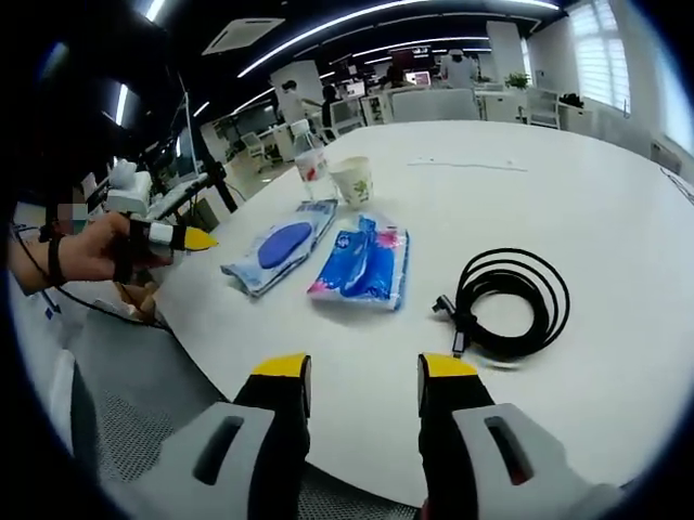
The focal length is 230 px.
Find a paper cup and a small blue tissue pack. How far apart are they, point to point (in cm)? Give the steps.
Paper cup: at (350, 173), depth: about 35.4 cm
Small blue tissue pack: at (275, 254), depth: about 34.6 cm
Offset in the image plane: about 17.5 cm
Depth offset = 35.4 - 34.6 = 0.8 cm
Distance = sqrt(offset in the image plane^2 + depth offset^2) = sqrt(17.5^2 + 0.8^2) = 17.5 cm
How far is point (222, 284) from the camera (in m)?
0.344
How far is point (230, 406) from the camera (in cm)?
5.6
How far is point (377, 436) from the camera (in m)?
0.137
